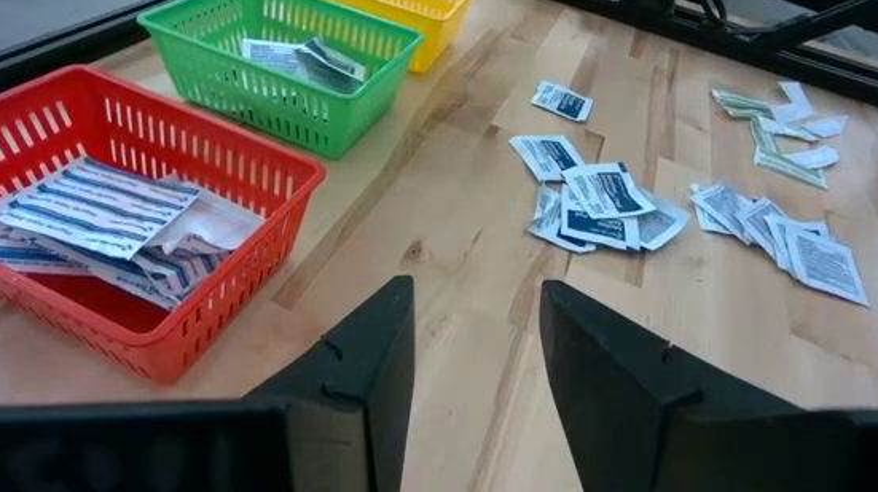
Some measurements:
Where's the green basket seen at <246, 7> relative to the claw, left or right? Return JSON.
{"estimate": "left"}
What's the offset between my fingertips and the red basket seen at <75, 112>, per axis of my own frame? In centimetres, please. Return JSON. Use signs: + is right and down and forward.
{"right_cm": -19.8, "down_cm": -1.2, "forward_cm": 17.0}
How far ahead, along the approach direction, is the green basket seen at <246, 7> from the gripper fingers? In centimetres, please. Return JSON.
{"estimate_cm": 32.4}
